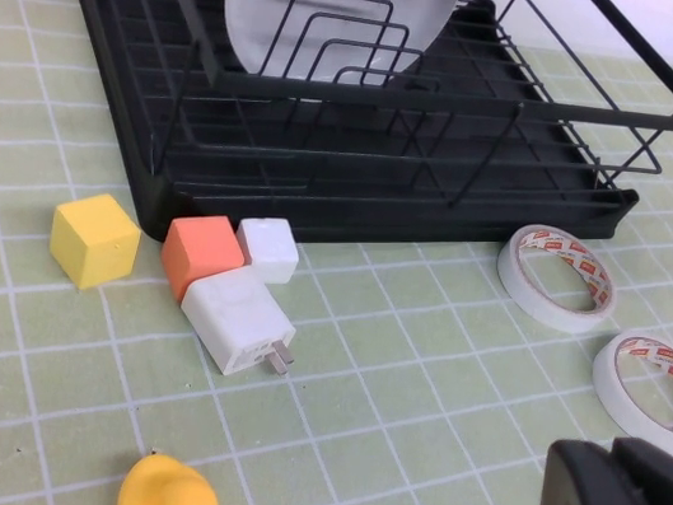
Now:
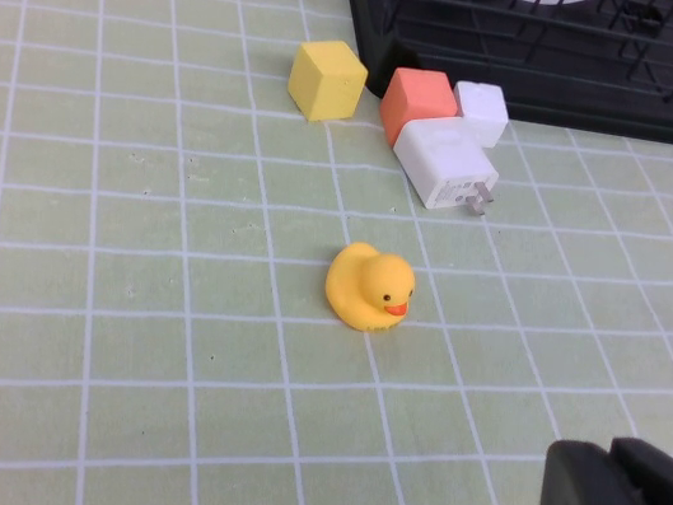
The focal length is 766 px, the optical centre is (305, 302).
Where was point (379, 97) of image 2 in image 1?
[159, 241]
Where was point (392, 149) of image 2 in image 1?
[180, 307]
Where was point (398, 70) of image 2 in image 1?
[175, 222]
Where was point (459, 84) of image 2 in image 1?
[243, 223]
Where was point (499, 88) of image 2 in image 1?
[285, 221]
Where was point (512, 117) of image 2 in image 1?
[302, 241]
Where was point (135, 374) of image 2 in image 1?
out of view
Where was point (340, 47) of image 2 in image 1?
[106, 203]
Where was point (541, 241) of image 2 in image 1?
[347, 388]
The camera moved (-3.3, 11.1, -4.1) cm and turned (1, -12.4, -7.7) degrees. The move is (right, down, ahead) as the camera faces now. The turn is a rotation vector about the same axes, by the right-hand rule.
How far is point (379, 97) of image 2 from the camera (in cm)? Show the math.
Same point in image 1: (159, 241)
Lens distortion: small
With the camera's turn undone = (159, 241) rotated by (-1, 12.4, 7.7) degrees = (334, 248)
Shift in y = 248 − 97 = 151 px
Pixels from centre = 248 − 302 = -54 px
Depth = (focal length × move down − pixels from centre × move ahead) / shift = (766 × 11.1 − (-54) × (-4.1)) / 151 = (8502.6 − 221.4) / 151 = 8281.2 / 151 = 54.8 cm
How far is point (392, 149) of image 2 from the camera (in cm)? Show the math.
Same point in image 1: (180, 307)
Lens distortion: small
With the camera's turn undone = (180, 307) rotated by (-1, 12.4, 7.7) degrees = (346, 315)
Shift in y = 315 − 149 = 166 px
Pixels from centre = 315 − 302 = 13 px
Depth = (focal length × move down − pixels from centre × move ahead) / shift = (766 × 11.1 − 13 × (-4.1)) / 166 = (8502.6 − (-53.3)) / 166 = 8555.9 / 166 = 51.5 cm
